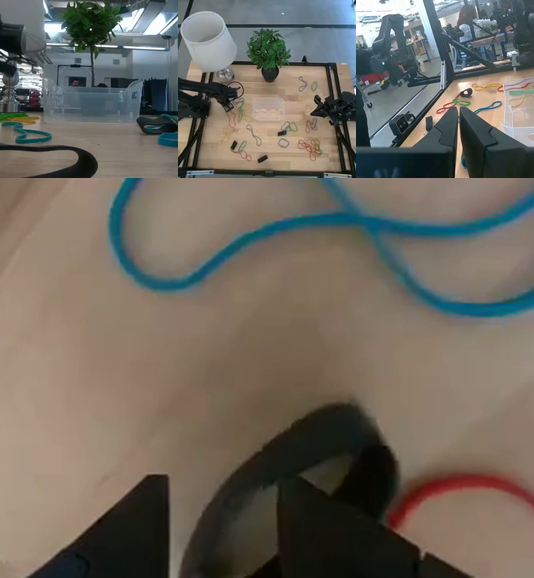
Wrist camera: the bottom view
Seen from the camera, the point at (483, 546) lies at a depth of 13 cm.
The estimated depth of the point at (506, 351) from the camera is 12 cm.
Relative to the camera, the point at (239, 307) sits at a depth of 12 cm.
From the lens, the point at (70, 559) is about 7 cm away.
